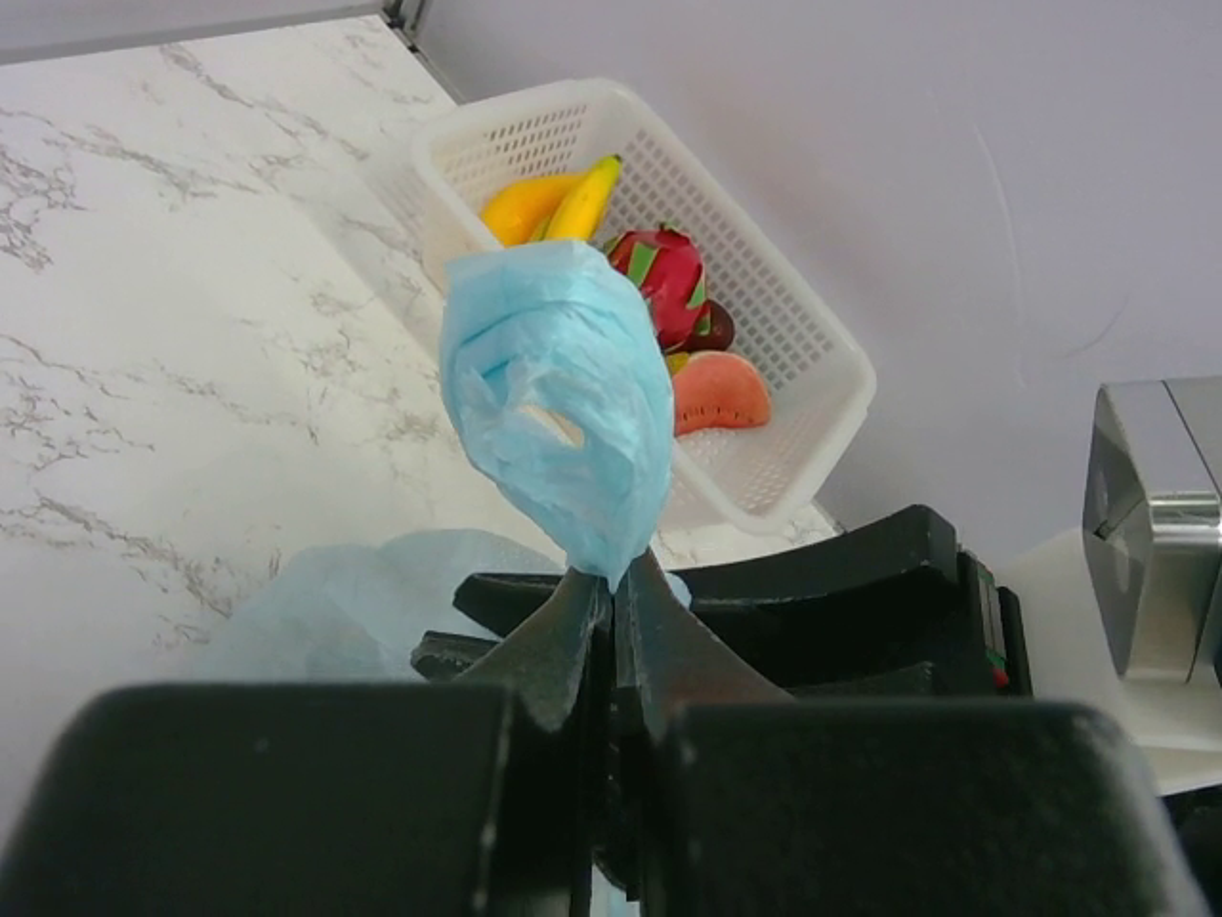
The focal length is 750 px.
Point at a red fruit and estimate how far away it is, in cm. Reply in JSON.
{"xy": [718, 386], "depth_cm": 61.4}
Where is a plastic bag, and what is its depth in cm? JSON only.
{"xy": [558, 396], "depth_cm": 11.4}
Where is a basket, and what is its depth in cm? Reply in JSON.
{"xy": [749, 478], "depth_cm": 57.9}
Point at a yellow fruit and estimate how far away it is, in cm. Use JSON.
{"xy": [524, 205], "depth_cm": 55.6}
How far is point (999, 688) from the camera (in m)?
0.142
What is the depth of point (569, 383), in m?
0.114
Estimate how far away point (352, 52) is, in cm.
62.0
